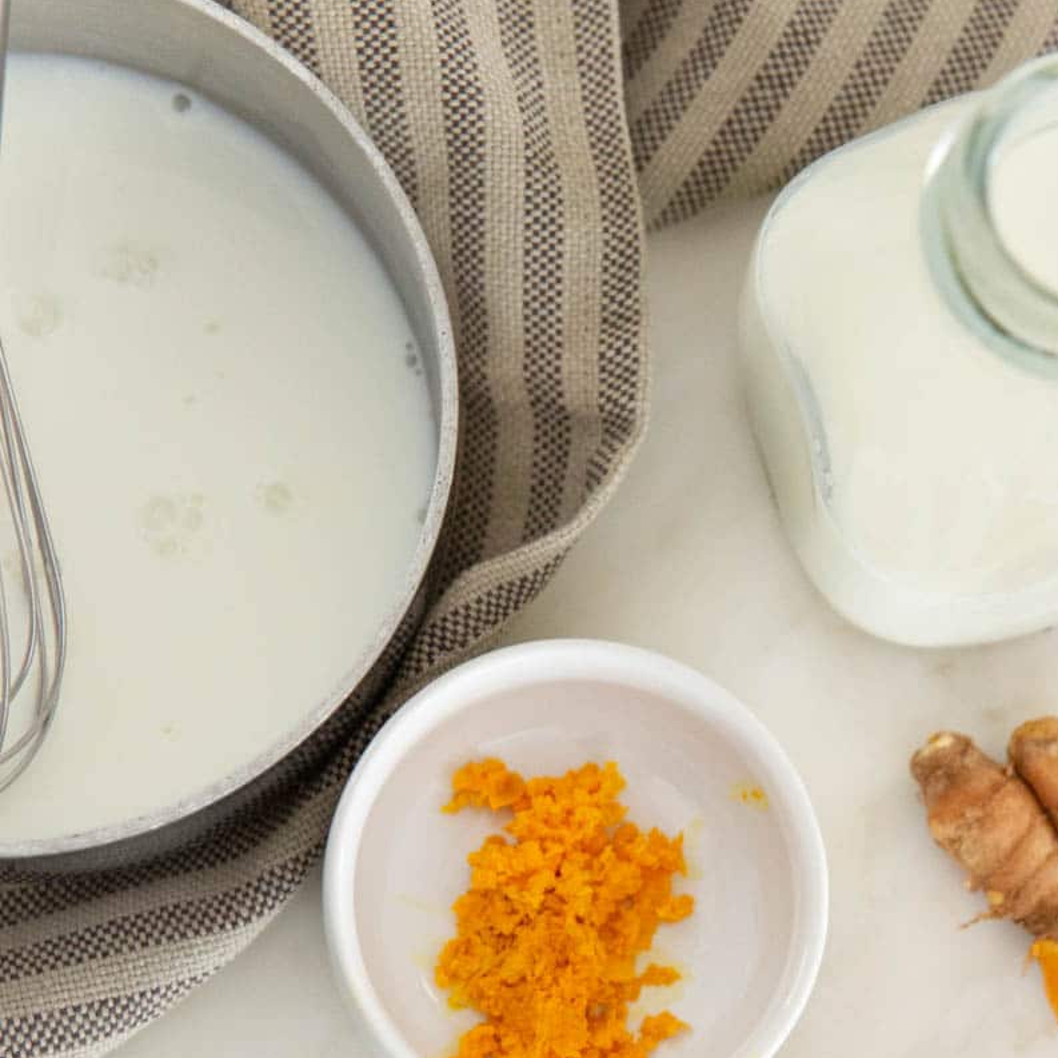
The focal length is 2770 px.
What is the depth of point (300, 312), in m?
0.489
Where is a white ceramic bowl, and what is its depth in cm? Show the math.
Pixel: (669, 794)
Endpoints: (336, 813), (822, 938)
Size in the image = √((822 − 336)² + (938 − 813)²) = 502 px
Real size ≈ 9.2 cm
Distance = focal length × real size / size in the image = 2770 × 9.2 / 502 = 50.8 cm
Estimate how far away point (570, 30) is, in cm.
50.5
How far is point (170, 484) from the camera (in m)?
0.483
